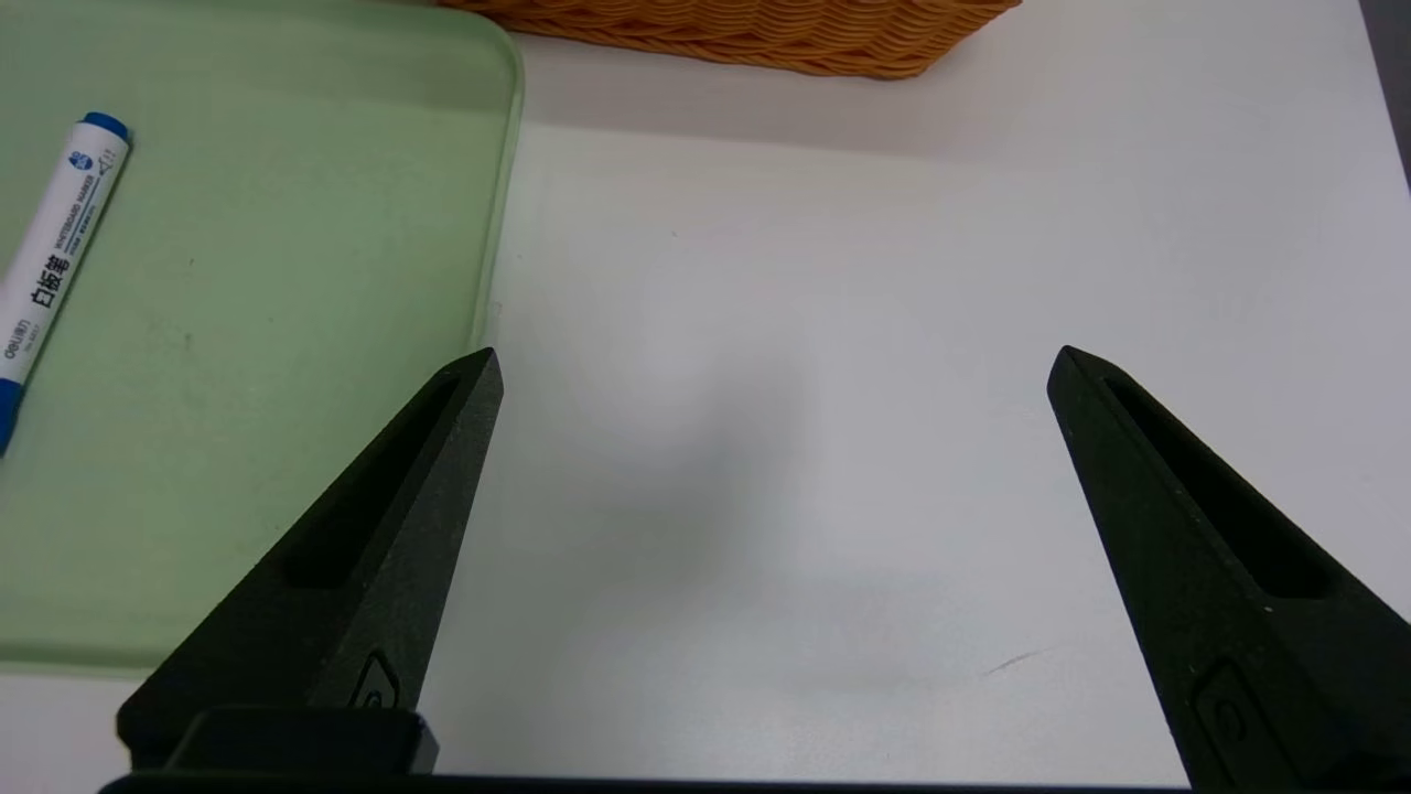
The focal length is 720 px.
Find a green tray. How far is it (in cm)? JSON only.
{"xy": [277, 296], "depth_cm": 27.0}
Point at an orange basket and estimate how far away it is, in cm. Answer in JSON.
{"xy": [820, 36], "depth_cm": 29.2}
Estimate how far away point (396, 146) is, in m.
0.29
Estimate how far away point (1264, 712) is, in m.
0.07
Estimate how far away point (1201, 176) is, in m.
0.32
